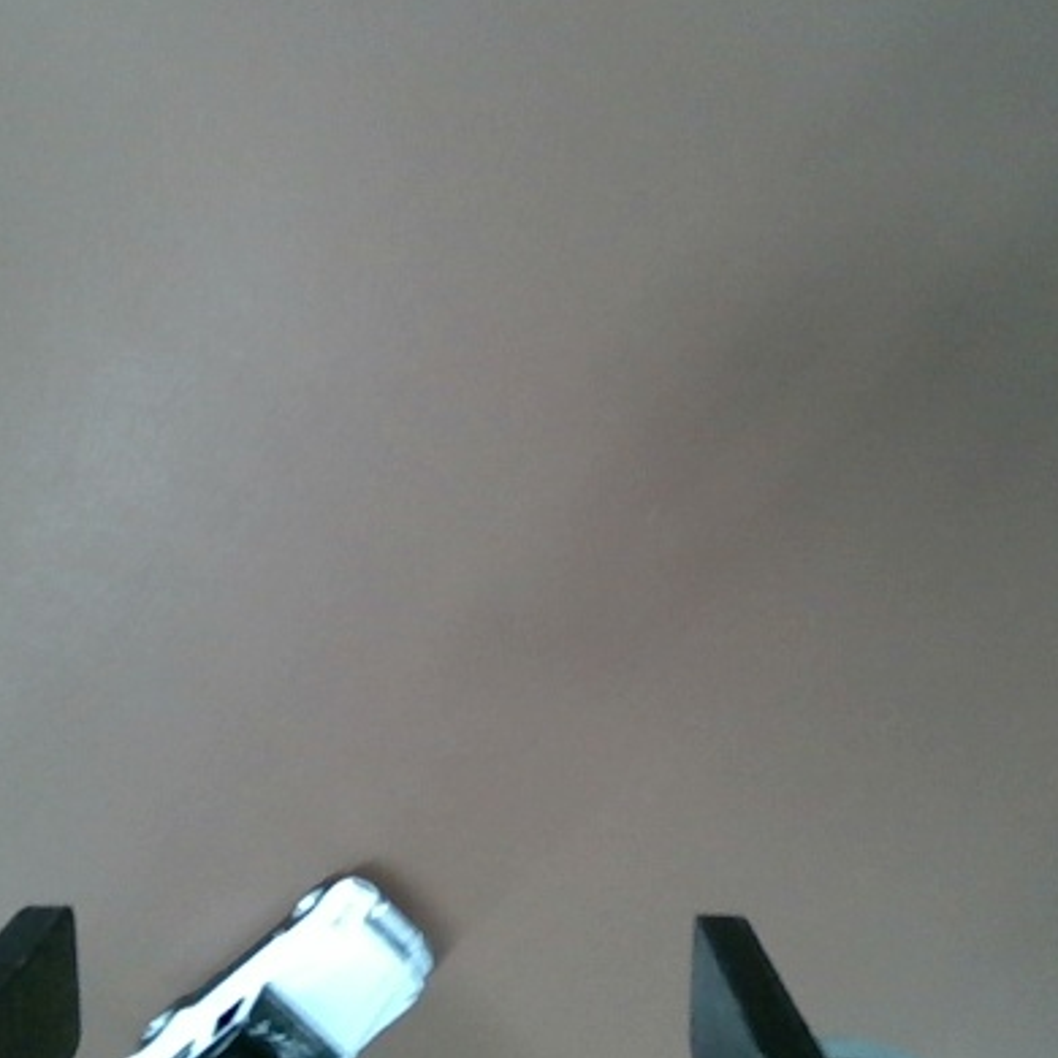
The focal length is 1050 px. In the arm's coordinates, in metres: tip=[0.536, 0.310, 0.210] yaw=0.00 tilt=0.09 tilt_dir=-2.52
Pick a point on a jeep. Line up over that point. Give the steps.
Jeep: pixel (272, 1032)
Going straight down, the gripper lands at: (469, 618)
Error right in the image ≈ -0.066 m
Error up in the image ≈ -0.136 m
Image right, in the arm's axes = (cos(yaw), sin(yaw)) = (cos(0.00), sin(0.00)) = (1.000, 0.000)
Image up, in the arm's axes = (-sin(yaw), cos(yaw)) = (0.000, 1.000)
Move = error right · image right + error up · image up = -0.066 · (1.000, 0.000) + (-0.136) · (0.000, 1.000) = (-0.066, -0.136) m
New position = tip + move = (0.536, 0.310) + (-0.066, -0.136) = (0.470, 0.174) m
Distance to move = √((-0.066)² + (-0.136)²) = 0.151 m
Already lined up (within 0.02 m)? 0.151 ≥ 0.02, so no
